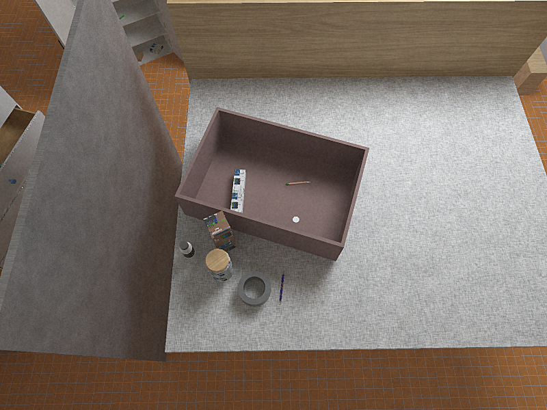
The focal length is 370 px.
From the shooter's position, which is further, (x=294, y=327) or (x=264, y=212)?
(x=264, y=212)

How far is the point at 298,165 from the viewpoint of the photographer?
5.038 feet

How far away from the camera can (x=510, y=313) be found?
1.30 metres

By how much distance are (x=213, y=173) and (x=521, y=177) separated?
1247mm

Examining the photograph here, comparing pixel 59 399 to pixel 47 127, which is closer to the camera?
pixel 47 127

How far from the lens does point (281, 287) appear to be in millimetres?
1330

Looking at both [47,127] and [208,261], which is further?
[208,261]

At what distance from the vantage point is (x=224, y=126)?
5.029 feet

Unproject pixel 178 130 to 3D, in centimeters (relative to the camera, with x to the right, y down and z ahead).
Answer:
(-66.4, -52.5, 262.9)

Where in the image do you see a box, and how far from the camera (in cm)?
(238,190), 144.4 cm

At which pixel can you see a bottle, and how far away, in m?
(187,249), 1.302 m

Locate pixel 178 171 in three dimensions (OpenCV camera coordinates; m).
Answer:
(-0.596, -0.207, 2.342)

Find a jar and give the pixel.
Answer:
[219, 265]

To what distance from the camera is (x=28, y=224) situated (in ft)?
2.91

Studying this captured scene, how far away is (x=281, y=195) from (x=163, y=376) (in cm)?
124.7

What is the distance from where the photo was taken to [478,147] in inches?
62.04

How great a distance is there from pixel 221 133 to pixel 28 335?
38.53 inches

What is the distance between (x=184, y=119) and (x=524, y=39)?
2.01 meters

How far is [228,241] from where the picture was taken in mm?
1305

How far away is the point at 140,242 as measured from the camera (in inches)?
65.00
